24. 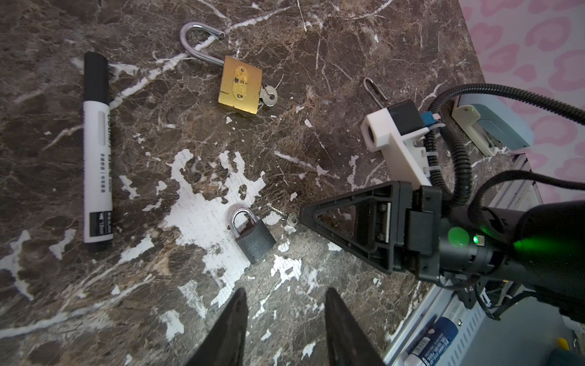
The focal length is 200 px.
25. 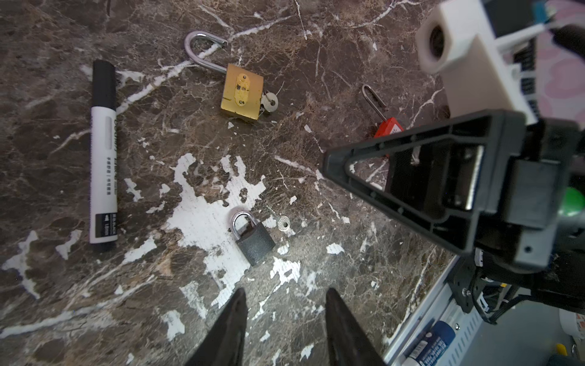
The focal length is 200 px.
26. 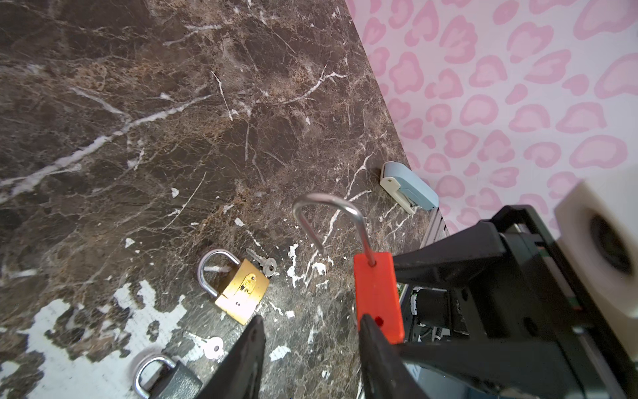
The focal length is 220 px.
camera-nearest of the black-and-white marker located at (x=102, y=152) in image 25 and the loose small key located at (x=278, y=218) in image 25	The black-and-white marker.
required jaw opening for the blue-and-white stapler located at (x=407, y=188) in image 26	66 mm.
